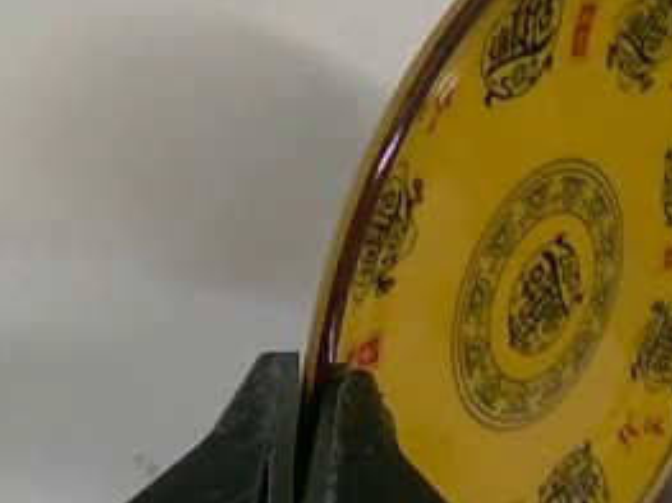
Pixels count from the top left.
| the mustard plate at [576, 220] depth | 20 cm. |
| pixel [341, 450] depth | 10 cm. |
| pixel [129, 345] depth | 29 cm. |
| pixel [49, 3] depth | 26 cm. |
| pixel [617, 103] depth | 19 cm. |
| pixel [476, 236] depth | 18 cm. |
